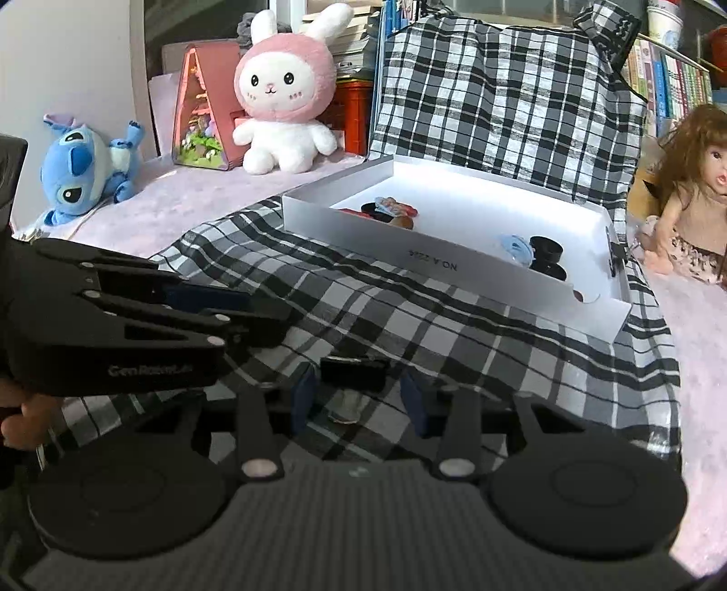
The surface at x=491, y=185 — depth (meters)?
Approximately 0.402 m.

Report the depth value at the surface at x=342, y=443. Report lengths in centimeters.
It's 14.6 cm away.

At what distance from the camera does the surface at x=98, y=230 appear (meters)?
0.355 m or so.

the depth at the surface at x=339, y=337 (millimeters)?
About 204 mm from the camera.

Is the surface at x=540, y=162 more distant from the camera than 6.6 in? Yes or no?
Yes.

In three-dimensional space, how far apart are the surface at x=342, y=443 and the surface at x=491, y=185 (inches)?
They're about 14.8 in apart.

